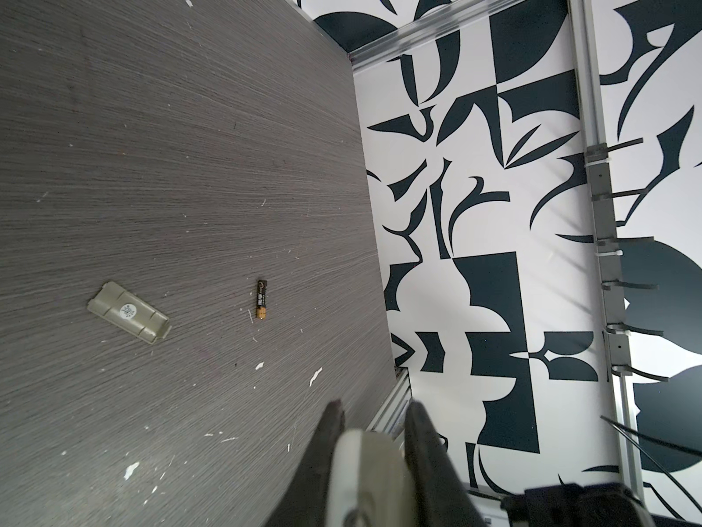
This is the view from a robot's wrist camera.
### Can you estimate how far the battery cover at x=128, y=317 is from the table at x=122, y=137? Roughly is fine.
14cm.

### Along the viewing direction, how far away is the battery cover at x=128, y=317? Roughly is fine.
26cm.

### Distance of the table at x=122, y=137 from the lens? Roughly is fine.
26cm.

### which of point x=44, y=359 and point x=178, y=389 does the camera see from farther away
Point x=178, y=389.

